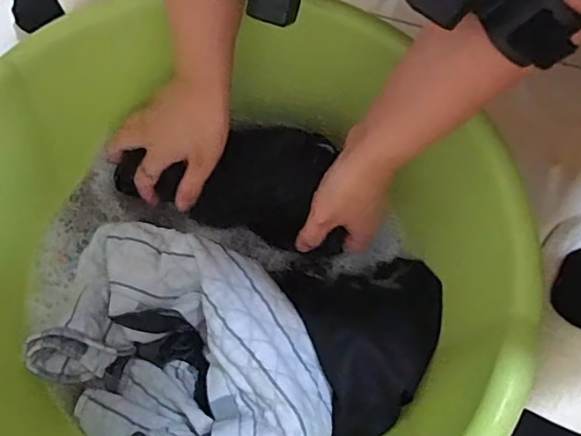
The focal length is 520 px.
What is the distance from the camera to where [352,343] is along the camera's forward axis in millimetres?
425

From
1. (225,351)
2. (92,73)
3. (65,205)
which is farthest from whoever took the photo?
(65,205)

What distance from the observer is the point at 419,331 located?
0.44 metres

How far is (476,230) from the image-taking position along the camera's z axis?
414 mm

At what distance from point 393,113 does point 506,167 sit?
4.11 inches

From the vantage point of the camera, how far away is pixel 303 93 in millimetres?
519

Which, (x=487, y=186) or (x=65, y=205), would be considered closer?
(x=487, y=186)

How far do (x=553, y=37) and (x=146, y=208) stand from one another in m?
0.36

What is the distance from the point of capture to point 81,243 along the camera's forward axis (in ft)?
1.62

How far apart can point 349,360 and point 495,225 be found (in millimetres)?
150

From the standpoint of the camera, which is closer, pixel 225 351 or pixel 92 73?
pixel 225 351

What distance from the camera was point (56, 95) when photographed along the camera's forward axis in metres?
0.44

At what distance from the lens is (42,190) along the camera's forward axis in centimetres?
46.6

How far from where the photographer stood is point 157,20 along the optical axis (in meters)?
0.47

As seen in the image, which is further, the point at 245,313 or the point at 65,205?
the point at 65,205

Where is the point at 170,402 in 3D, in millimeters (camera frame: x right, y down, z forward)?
(-105, 161, 432)

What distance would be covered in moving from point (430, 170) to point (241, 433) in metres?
0.27

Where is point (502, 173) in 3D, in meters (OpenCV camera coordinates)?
(0.156, -0.031, 0.409)

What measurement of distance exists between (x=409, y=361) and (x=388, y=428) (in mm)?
57

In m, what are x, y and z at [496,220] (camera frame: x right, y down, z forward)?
(0.151, 0.003, 0.403)

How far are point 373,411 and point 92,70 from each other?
14.73 inches

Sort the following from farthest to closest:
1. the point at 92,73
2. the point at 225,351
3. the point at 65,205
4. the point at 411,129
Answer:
the point at 65,205, the point at 92,73, the point at 225,351, the point at 411,129

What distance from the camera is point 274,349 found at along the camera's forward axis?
1.321 feet
